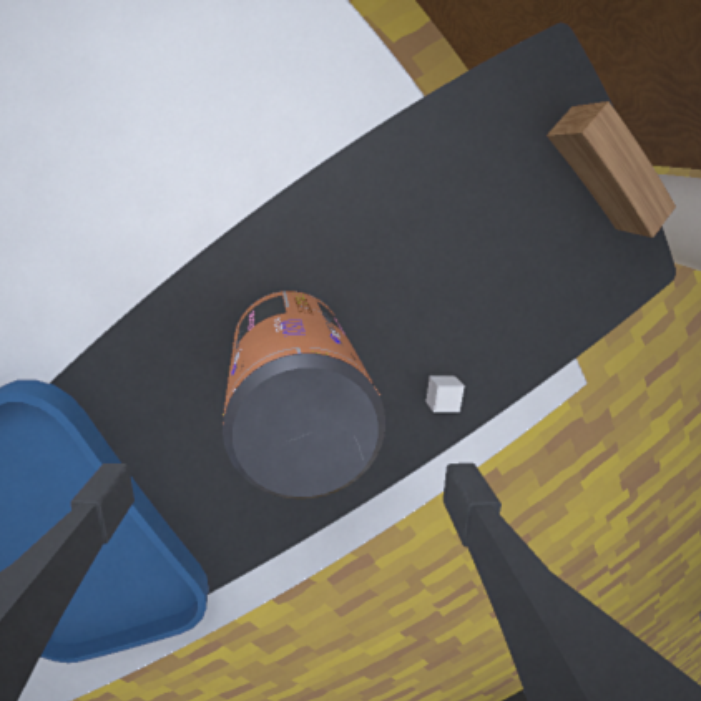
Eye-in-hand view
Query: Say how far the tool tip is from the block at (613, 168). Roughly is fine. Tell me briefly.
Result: 10 inches.
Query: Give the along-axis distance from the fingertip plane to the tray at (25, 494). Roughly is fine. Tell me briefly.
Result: Around 6 inches forward.
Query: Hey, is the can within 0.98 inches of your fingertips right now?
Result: no
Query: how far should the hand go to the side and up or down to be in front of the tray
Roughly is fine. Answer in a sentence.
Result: Move 8 inches left and 4 inches down.
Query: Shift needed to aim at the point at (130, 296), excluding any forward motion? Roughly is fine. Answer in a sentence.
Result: 4 inches left and 2 inches up should do it.
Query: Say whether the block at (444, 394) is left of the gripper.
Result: no
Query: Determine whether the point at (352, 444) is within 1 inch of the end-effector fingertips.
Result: no
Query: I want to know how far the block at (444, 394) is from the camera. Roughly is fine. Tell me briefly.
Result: Maybe 12 inches.
